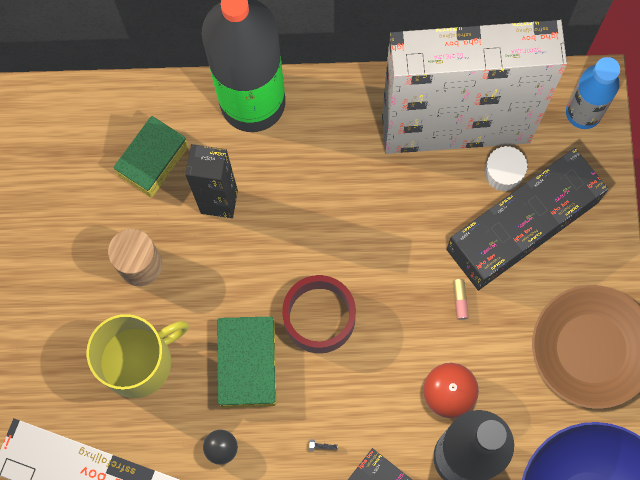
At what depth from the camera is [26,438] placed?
133.1cm

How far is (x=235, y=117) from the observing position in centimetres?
166.8

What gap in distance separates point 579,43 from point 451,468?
0.82 metres

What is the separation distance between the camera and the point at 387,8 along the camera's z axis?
1.85 meters

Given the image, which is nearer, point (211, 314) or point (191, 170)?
point (191, 170)

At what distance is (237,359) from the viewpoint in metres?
1.61

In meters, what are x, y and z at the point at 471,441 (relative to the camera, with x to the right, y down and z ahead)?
(0.160, 0.212, 1.367)

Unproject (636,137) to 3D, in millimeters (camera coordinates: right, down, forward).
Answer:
(640, -207, 2622)

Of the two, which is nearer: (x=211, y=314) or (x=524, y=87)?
(x=524, y=87)

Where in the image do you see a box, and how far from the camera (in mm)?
(470, 85), 1475 mm

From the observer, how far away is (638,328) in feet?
5.35

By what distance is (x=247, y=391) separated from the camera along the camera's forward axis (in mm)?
1599

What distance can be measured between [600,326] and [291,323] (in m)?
0.39

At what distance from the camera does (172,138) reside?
5.492 feet

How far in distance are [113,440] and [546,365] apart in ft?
1.80

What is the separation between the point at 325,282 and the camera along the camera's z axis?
1.62 meters

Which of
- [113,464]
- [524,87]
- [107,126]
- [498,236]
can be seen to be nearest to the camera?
[113,464]

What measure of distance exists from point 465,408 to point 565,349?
0.16 metres

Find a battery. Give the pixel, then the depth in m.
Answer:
[460,299], 1.642 m
